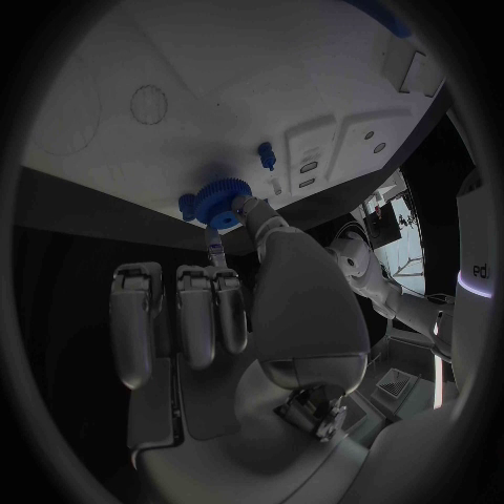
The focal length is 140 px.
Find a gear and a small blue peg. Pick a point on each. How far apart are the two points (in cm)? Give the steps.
Gear: at (217, 198), depth ≈ 12.8 cm
Small blue peg: at (268, 156), depth ≈ 11.6 cm
Offset in the image plane ≈ 5.5 cm
Depth offset = 12.8 - 11.6 = 1.2 cm
Total distance = √(offset in the image plane² + depth offset²) = √(5.5² + 1.2²) = 5.6 cm
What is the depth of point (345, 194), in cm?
31.3
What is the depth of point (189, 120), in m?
0.075
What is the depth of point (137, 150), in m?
0.075
